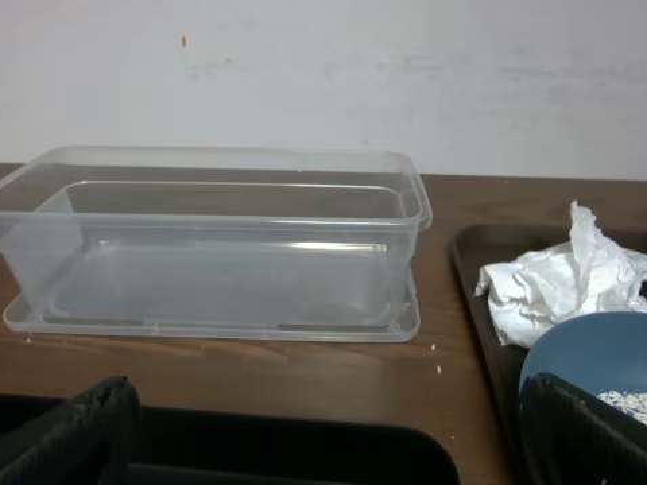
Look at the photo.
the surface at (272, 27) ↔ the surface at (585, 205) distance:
17.4 inches.
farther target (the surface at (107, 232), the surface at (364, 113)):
The surface at (364, 113).
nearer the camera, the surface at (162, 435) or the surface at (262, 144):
The surface at (162, 435).
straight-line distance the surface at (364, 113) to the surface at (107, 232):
14.8 inches.
